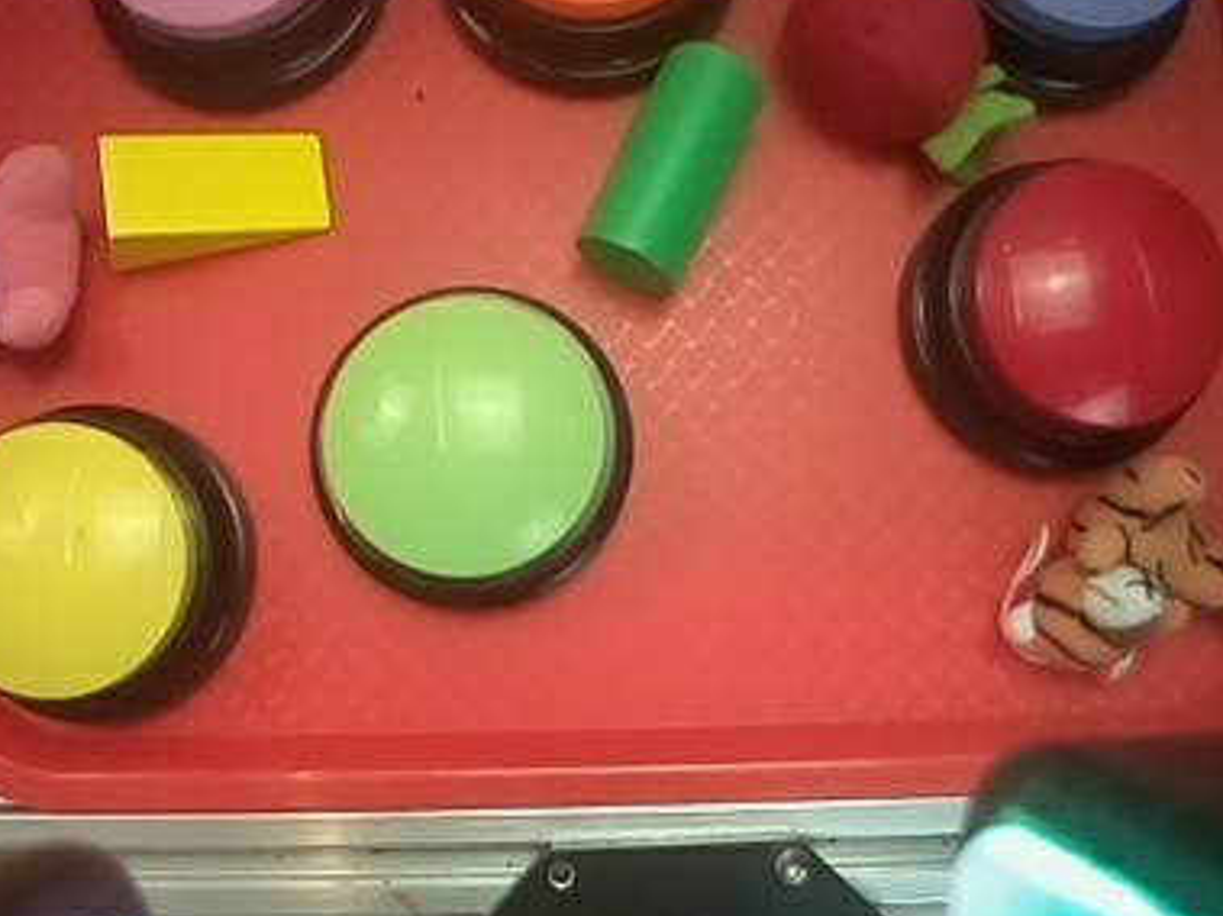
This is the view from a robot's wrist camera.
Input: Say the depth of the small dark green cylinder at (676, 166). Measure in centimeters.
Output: Around 27.7 centimeters.
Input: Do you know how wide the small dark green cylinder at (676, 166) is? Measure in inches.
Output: Around 1.1 inches.
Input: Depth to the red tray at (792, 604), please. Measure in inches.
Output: Around 11.7 inches.
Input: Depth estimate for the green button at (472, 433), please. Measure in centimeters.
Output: Around 26.5 centimeters.
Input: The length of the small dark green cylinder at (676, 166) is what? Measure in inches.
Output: Around 2.6 inches.
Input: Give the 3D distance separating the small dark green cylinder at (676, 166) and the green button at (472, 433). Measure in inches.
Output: Around 3.5 inches.
